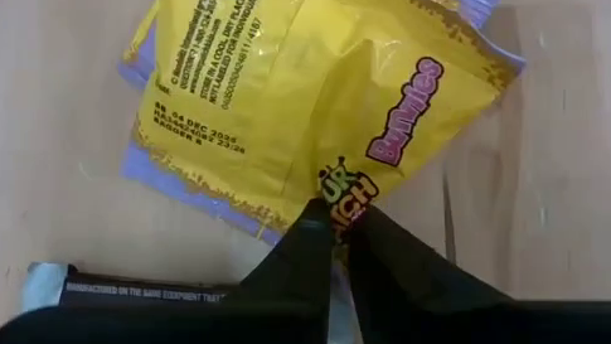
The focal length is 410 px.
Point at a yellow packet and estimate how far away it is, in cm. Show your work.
Location: (325, 73)
Edges: (158, 17), (439, 147)
Size in the image = sqrt((439 - 158)^2 + (147 - 17)^2) = 310 px
Real size: about 7.6 cm
Distance = focal length * real size / size in the image = 410 * 7.6 / 310 = 10.1 cm
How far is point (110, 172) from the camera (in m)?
0.12
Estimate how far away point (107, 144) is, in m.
0.12
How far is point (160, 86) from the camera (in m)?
0.10
